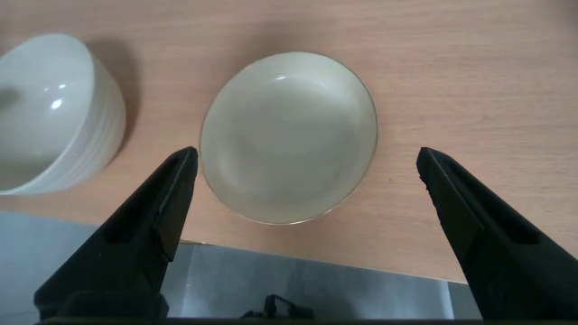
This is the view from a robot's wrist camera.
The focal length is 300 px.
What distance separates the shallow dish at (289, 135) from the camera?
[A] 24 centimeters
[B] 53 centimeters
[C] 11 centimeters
A
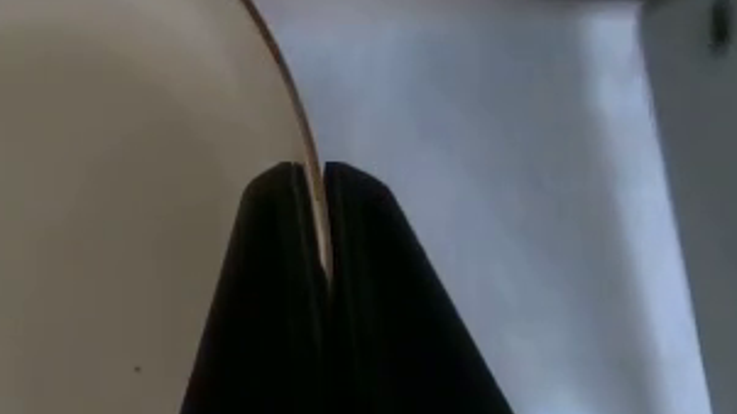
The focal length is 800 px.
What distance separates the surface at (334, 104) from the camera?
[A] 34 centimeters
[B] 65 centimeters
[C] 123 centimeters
B
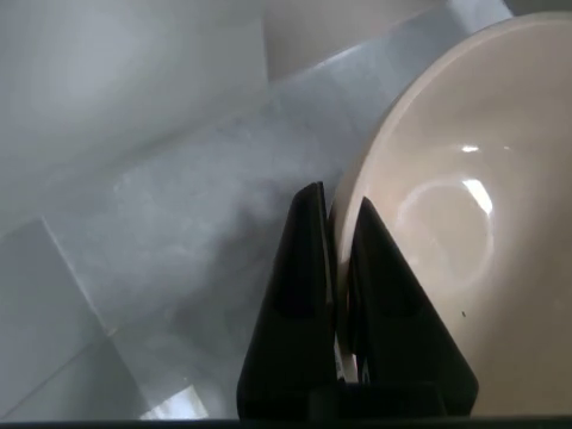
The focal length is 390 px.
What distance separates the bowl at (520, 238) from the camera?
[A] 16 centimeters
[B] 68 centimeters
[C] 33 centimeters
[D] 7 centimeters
A
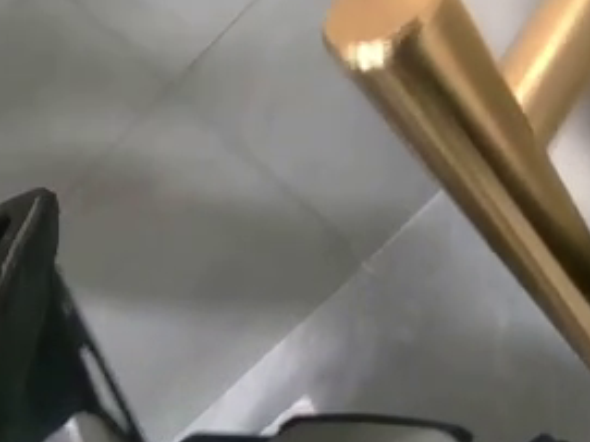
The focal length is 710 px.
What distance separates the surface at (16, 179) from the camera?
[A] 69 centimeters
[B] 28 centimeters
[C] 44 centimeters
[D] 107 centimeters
A
